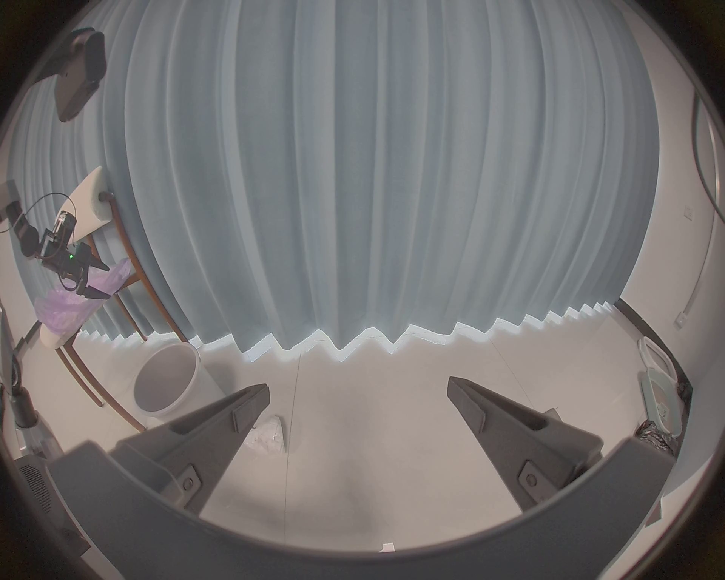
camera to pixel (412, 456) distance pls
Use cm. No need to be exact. 45 cm
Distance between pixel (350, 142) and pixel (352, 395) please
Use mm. 739 mm
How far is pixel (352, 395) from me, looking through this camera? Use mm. 630 mm
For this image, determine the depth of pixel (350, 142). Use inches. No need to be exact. 15 in
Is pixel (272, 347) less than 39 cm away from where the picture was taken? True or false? false
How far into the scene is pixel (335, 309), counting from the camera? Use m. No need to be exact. 0.63 m
